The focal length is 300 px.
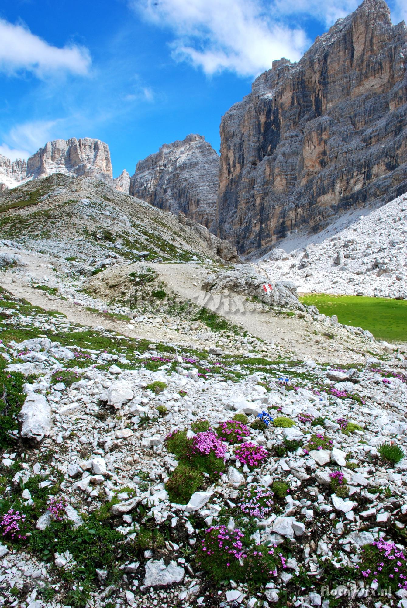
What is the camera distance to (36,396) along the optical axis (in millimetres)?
9445

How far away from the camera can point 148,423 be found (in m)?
9.27

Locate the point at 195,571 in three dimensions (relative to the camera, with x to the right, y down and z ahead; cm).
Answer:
(-15, 524, 596)

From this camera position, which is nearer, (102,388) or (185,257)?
(102,388)

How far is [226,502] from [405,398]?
10446 millimetres

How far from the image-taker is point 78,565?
233 inches

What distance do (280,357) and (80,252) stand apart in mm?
39799

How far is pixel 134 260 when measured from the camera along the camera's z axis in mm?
51469

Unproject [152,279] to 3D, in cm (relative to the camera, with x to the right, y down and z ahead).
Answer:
(-564, -269, 3341)

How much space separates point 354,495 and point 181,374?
7.83 m

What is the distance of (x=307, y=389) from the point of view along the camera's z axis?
13.0 metres

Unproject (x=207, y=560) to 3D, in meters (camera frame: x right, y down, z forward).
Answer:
(0.07, 5.04, 5.97)

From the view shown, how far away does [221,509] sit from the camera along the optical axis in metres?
6.85

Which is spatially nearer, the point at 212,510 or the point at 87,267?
the point at 212,510

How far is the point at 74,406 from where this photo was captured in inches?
376

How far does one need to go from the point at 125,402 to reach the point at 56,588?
190 inches

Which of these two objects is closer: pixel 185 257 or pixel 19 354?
pixel 19 354

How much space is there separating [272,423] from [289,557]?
3686 mm

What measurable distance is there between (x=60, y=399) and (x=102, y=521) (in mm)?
4419

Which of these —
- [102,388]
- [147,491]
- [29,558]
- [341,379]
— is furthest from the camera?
[341,379]

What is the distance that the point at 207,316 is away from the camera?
27094 mm

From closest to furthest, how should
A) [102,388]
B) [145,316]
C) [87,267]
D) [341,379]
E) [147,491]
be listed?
1. [147,491]
2. [102,388]
3. [341,379]
4. [145,316]
5. [87,267]

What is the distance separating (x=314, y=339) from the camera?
24969mm
